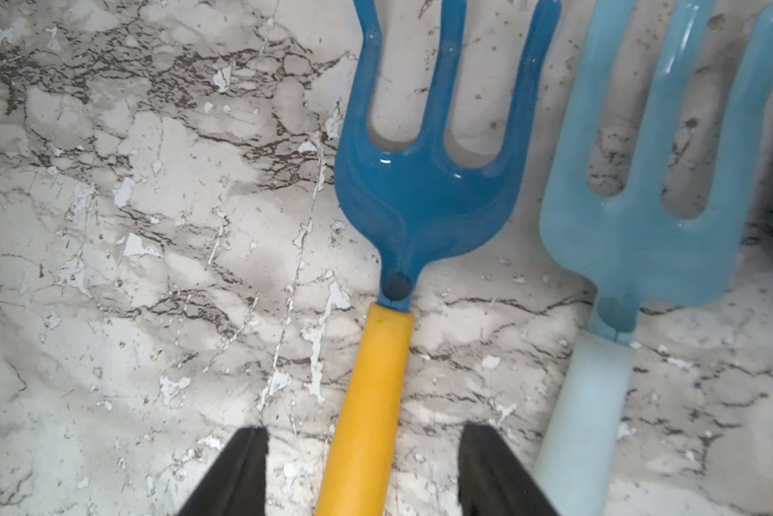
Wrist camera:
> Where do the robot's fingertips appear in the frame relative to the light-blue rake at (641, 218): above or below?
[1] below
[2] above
1
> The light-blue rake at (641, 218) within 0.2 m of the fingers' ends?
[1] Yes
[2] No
1
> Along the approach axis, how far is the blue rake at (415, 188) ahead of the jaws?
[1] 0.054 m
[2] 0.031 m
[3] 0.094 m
3
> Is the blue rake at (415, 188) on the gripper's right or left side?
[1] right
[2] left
1
